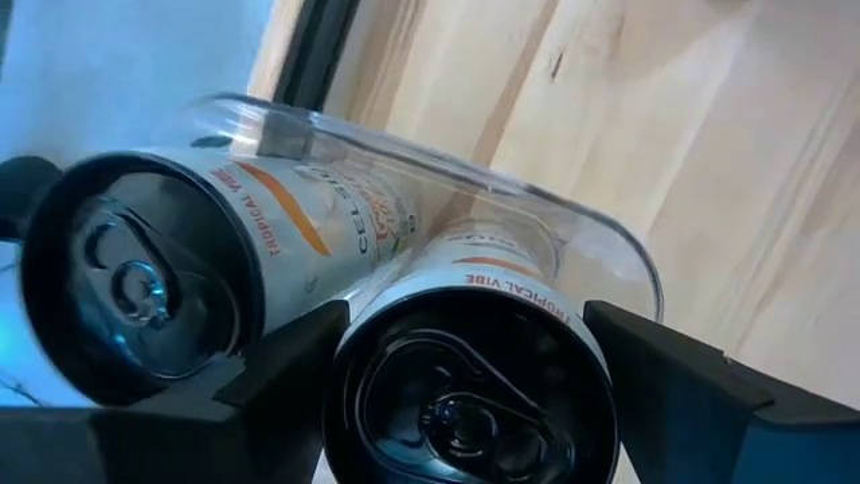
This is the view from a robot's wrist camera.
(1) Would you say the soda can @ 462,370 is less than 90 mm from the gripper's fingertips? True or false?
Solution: True
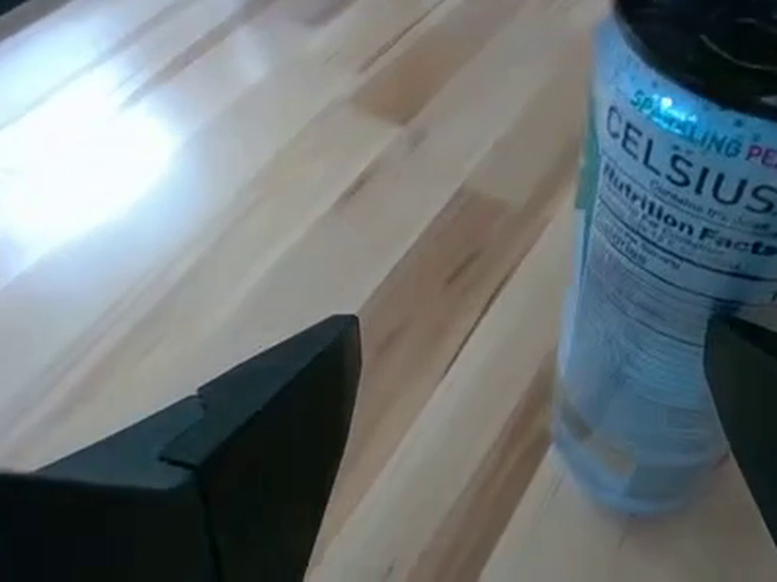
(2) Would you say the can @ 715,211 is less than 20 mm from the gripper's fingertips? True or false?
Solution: False
